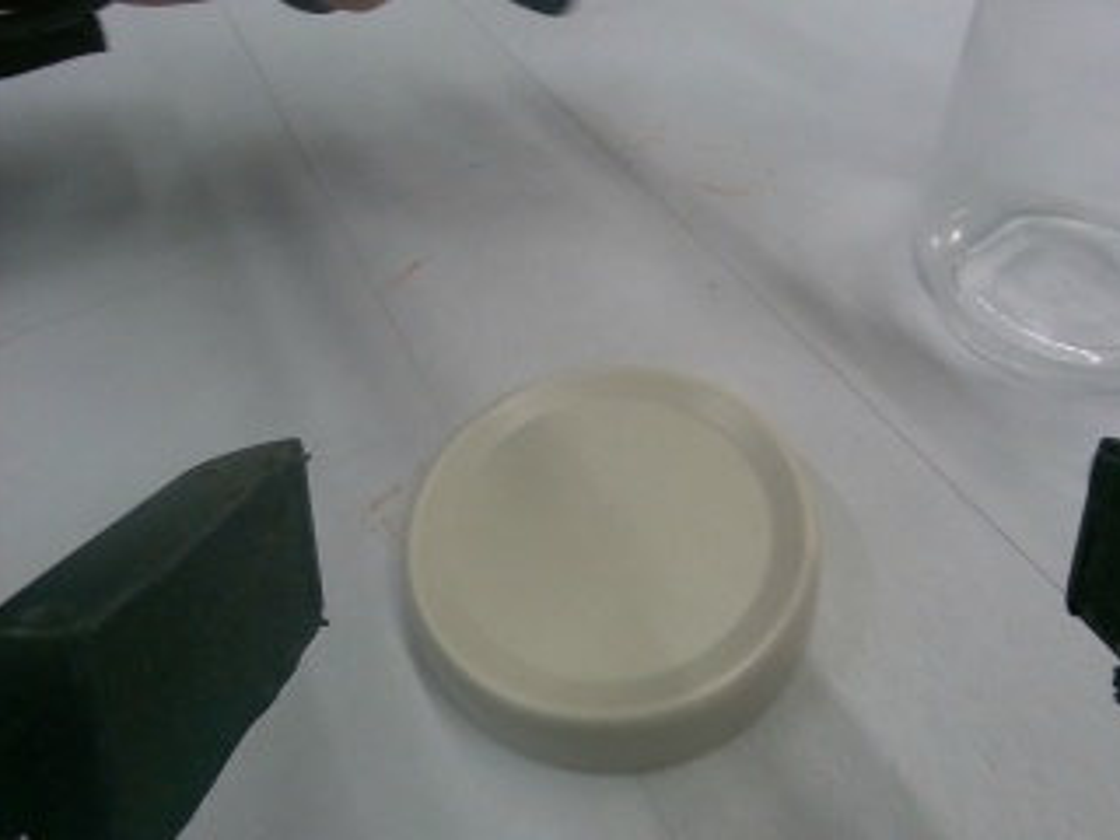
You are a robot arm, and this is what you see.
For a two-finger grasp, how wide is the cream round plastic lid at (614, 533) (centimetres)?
7.7 cm

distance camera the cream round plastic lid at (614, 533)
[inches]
6.0 in

